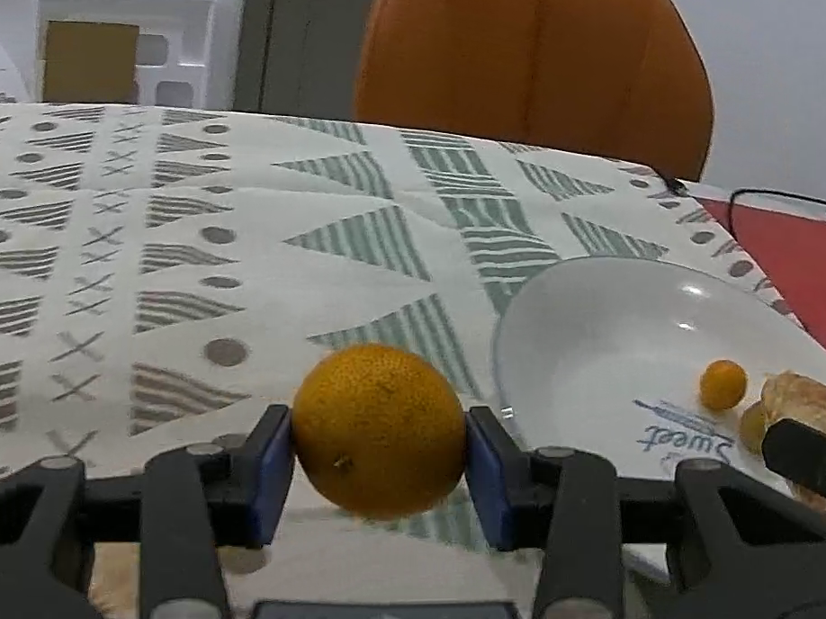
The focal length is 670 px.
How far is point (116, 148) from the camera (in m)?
0.416
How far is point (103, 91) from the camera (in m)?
1.541
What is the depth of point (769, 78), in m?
1.033
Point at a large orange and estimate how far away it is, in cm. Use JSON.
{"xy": [377, 423], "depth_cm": 12.9}
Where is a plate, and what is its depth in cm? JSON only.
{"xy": [602, 345], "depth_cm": 31.8}
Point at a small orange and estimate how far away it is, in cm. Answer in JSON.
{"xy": [722, 382], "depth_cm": 29.3}
